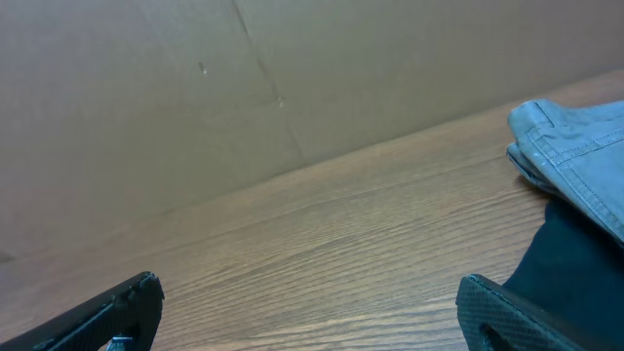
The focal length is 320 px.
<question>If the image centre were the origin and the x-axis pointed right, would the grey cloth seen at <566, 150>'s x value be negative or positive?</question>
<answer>positive</answer>
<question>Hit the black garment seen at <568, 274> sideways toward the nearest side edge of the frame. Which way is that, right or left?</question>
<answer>right</answer>
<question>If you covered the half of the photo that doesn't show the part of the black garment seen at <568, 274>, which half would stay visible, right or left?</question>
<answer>right</answer>
